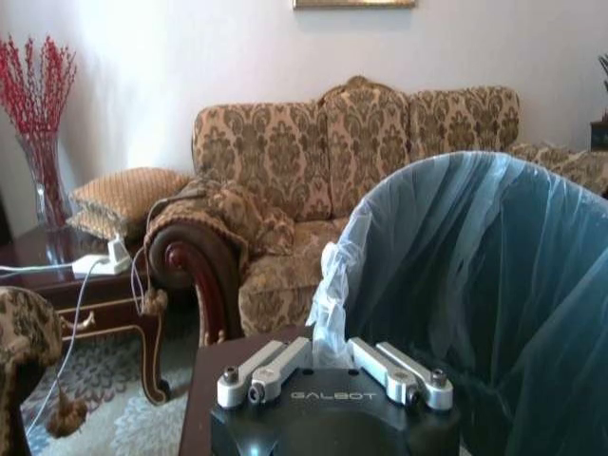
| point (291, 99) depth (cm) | 200.5 |
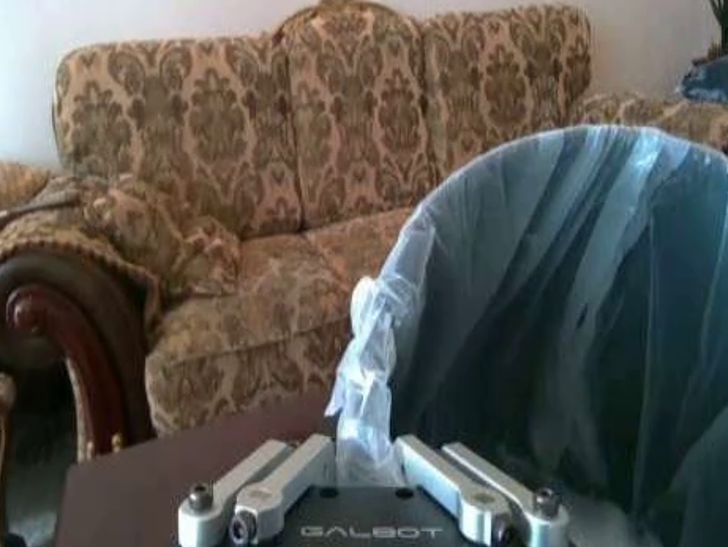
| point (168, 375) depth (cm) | 115.0 |
